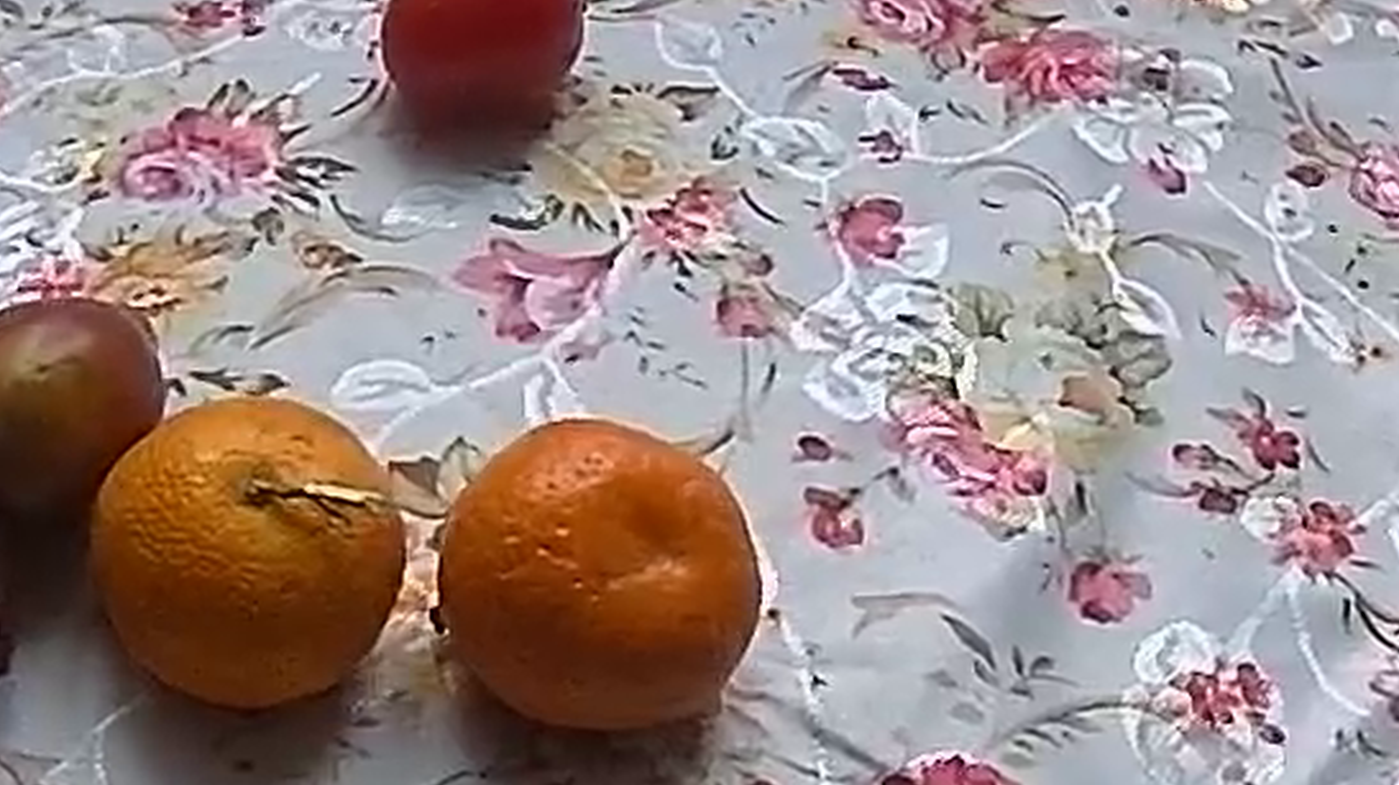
Does the orange fruit @ (x=597, y=551) measure over 0.055 m across? -> nope
which way would the cherry tomato @ (x=482, y=31) have to go, left or right, to be in the middle of the frame horizontally? -> right
When the cherry tomato @ (x=482, y=31) is moved to the orange fruit @ (x=597, y=551), is the motion up or down in the image? -> down
